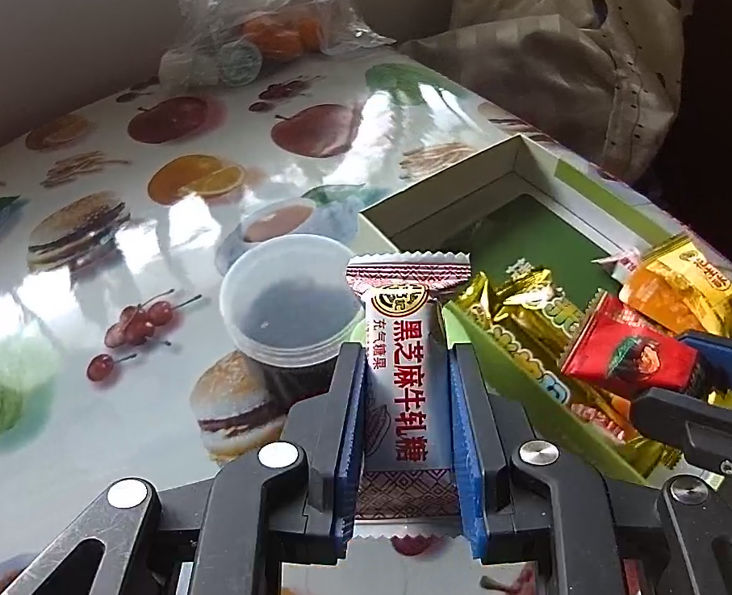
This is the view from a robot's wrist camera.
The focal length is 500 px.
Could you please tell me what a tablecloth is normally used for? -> A tablecloth is normally used to cover and protect a table.
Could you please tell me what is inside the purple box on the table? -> The box is actually green, and it holds several wrapped sweets or snacks.
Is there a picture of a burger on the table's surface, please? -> Yes, there is.
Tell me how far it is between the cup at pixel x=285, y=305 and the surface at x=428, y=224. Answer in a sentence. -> Measured in 3D, the distance from the cup at pixel x=285, y=305 to the surface at x=428, y=224 is 13.9 cm.
